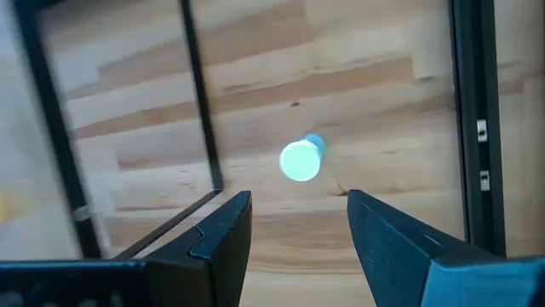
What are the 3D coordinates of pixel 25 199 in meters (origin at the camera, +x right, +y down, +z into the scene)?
(-0.337, 0.061, 0.363)

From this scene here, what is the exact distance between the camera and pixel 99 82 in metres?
0.294

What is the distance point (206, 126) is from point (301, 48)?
0.115m

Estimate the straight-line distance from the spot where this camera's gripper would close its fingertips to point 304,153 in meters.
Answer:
0.076

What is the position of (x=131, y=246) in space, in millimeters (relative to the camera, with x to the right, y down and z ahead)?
(-174, 110, 325)

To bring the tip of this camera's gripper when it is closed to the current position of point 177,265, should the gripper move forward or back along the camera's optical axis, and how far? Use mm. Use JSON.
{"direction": "back", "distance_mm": 66}

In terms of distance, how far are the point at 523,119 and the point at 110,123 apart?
0.376 metres

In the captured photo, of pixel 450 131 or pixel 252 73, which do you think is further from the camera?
pixel 252 73

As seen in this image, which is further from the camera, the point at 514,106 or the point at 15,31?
the point at 15,31

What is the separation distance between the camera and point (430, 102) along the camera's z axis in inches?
8.36

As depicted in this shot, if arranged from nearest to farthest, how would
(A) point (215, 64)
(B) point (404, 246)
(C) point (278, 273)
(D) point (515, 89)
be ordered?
(B) point (404, 246), (D) point (515, 89), (A) point (215, 64), (C) point (278, 273)

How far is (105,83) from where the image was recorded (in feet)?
0.958

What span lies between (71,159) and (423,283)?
38.5cm

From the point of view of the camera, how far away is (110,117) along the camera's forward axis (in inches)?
11.77

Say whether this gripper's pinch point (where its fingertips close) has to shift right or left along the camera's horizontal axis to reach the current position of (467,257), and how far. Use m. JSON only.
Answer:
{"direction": "right", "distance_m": 0.030}

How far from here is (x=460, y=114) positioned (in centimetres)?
20.3

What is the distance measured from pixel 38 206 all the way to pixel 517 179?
0.520 m

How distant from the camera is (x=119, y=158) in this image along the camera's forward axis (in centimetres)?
30.6

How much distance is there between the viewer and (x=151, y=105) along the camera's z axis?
282 mm

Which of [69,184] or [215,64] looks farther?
[69,184]

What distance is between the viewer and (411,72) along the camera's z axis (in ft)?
0.696

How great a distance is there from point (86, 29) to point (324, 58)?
0.825 feet

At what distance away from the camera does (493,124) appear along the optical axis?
191mm

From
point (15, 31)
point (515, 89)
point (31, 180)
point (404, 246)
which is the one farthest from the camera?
point (31, 180)

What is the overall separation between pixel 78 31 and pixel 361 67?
29.2cm

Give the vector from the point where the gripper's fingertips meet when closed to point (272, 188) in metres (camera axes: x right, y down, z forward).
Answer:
(-0.016, 0.014, 0.153)

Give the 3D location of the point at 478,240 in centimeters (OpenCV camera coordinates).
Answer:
(15.6, 6.7, 21.3)
